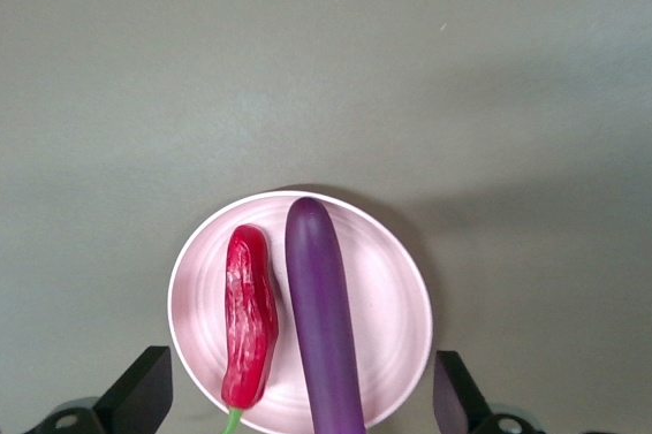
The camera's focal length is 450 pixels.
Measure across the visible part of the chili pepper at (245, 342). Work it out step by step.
Real span ≈ 15.6 cm
Edges: (234, 428), (261, 230)
Span in pixels = √((261 − 234)² + (428 − 230)²) = 200 px
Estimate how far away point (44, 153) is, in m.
0.357
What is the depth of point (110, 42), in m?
0.331
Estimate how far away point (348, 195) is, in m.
0.329
